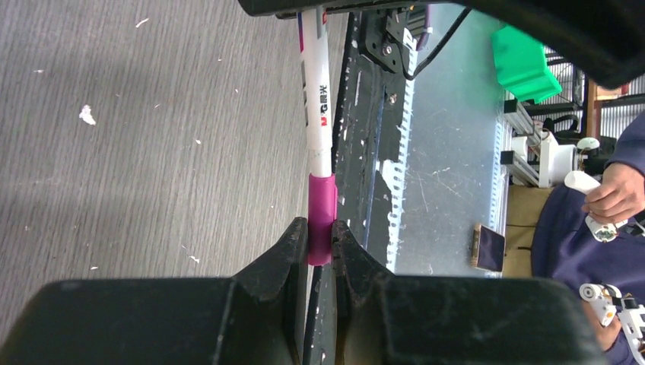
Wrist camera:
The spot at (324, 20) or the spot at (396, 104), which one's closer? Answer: The spot at (324, 20).
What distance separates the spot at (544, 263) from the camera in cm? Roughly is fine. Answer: 79 cm.
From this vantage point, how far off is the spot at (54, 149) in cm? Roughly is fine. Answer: 17 cm.
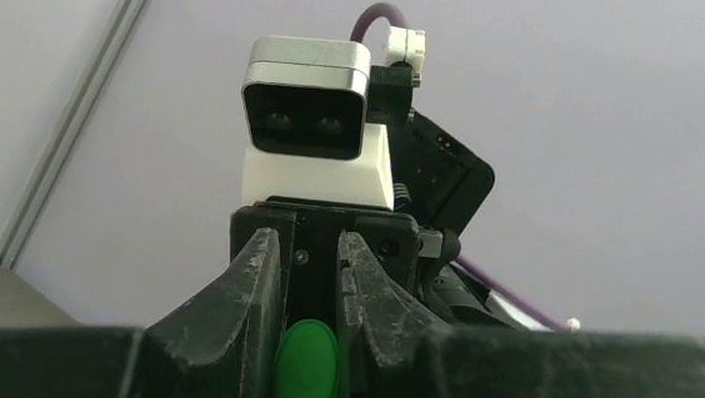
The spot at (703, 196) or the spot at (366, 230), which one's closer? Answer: The spot at (366, 230).
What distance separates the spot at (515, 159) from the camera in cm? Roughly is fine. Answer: 71 cm.
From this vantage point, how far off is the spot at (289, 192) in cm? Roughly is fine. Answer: 21 cm.
